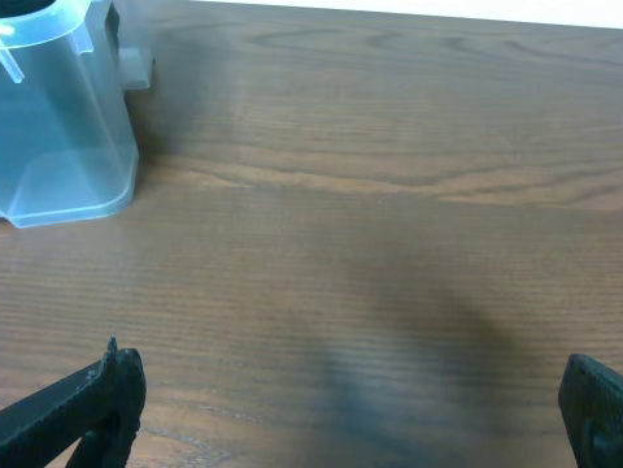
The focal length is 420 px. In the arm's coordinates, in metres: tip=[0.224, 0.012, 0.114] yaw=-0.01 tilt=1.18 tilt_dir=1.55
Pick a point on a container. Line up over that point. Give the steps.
Container: at (42, 57)
Where the gripper would land: below the picture
Gap right in the picture ≈ -0.153 m
Gap up in the picture ≈ 0.163 m
Picture right, in the arm's axes = (cos(yaw), sin(yaw)) = (cos(-0.01), sin(-0.01)) = (1.000, -0.010)
Picture up, in the arm's axes = (-sin(yaw), cos(yaw)) = (0.010, 1.000)
Move = gap right × picture right + gap up × picture up = -0.153 × (1.000, -0.010) + 0.163 × (0.010, 1.000) = (-0.151, 0.165) m
New position = tip + move = (0.224, 0.012) + (-0.151, 0.165) = (0.073, 0.177) m
Distance to move = √((-0.151)² + 0.165²) = 0.224 m
Lined up already (within 0.02 m)? 0.224 ≥ 0.02, so no
